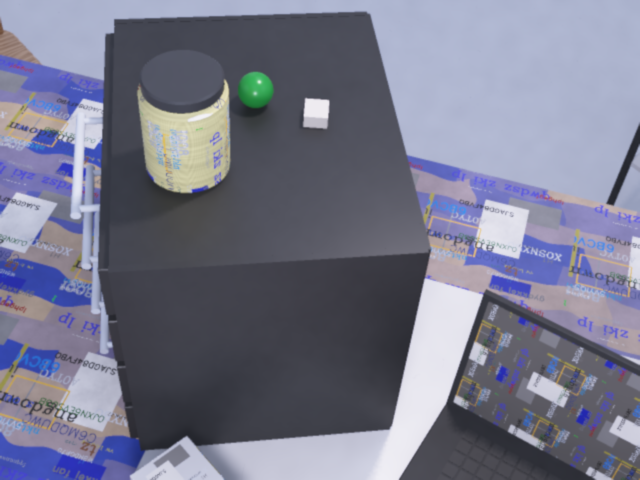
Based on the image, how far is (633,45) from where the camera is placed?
3.076m

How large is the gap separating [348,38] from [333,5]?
79.67 inches

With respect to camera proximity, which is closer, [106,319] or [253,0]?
[106,319]

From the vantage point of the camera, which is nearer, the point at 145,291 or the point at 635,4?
the point at 145,291

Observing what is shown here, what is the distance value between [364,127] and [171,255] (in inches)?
10.87

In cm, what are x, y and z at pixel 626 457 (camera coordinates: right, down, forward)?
(36.0, 25.6, 112.4)

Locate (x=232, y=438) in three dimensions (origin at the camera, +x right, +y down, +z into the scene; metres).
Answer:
(-0.109, 0.247, 1.191)

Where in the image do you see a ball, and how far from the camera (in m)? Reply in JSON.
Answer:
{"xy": [255, 90], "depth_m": 1.052}

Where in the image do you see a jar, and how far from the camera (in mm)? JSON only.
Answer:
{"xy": [185, 120], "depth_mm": 909}

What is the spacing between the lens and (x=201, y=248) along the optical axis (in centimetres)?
94.4

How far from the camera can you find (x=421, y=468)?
1.178 metres

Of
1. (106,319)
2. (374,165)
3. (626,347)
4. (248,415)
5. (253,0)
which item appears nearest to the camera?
(374,165)

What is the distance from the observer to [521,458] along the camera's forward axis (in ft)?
3.919

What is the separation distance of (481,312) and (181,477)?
39.4 cm

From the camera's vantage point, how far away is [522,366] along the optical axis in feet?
3.712

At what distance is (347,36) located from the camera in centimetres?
117.6

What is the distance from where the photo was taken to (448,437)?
120.8 centimetres

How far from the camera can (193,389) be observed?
109.4 centimetres

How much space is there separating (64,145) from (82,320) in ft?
1.150
